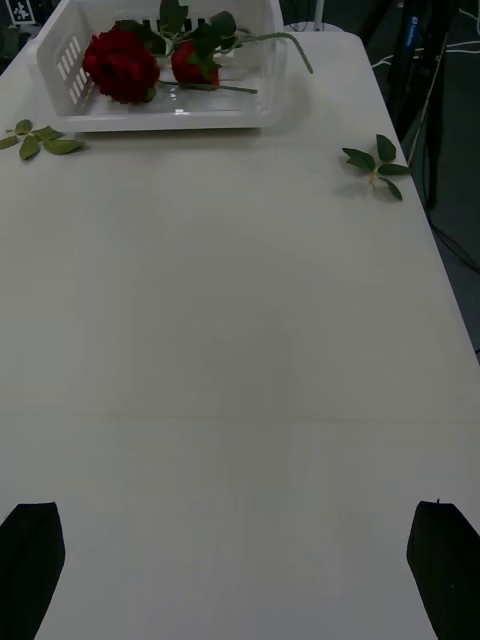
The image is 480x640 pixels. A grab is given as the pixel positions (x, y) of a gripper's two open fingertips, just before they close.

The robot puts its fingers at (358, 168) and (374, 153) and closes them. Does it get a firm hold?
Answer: No

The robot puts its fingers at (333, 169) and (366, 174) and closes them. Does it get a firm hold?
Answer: Yes

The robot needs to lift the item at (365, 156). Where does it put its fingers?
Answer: [[338, 160], [382, 161]]

